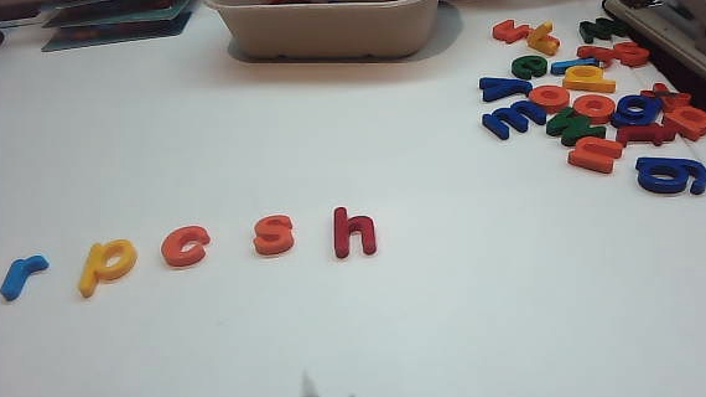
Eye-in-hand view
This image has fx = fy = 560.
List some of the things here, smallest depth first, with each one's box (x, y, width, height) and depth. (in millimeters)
- dark red letter h: [333, 207, 44, 51], 284 mm
- yellow letter p: [78, 239, 59, 59], 291 mm

